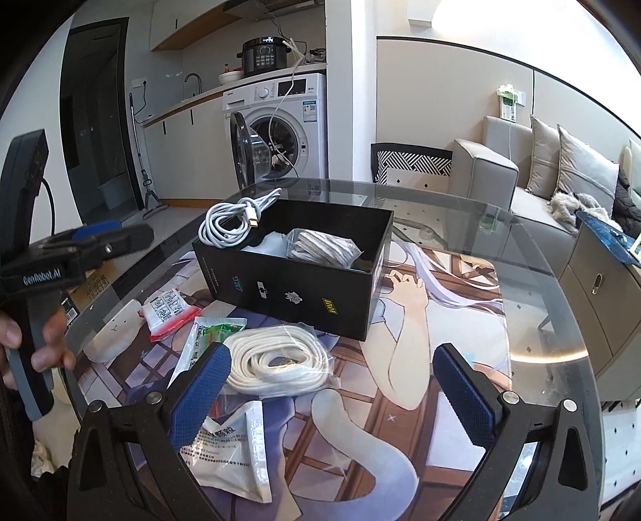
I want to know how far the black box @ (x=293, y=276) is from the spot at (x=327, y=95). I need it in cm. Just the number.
112

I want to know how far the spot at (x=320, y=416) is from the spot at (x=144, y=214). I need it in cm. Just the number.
239

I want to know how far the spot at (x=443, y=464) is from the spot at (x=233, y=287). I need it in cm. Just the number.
24

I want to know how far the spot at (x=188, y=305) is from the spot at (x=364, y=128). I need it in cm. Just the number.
130

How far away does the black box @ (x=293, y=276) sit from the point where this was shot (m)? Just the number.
0.19

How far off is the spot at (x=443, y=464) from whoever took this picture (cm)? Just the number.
12

